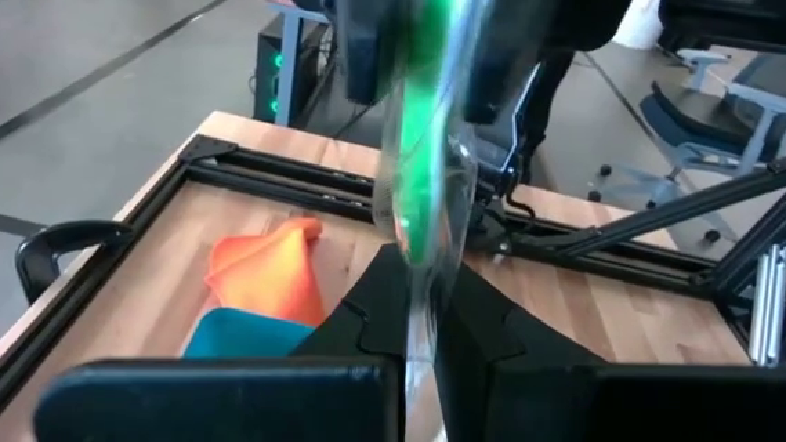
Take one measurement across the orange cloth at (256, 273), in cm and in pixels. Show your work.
Actual span ≈ 10.4 cm
Edges: (207, 275), (311, 271)
Span in the image = √((311 - 207)² + (275 - 271)²) = 104 px
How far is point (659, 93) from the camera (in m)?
2.257
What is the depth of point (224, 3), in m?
3.836
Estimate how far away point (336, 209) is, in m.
0.583
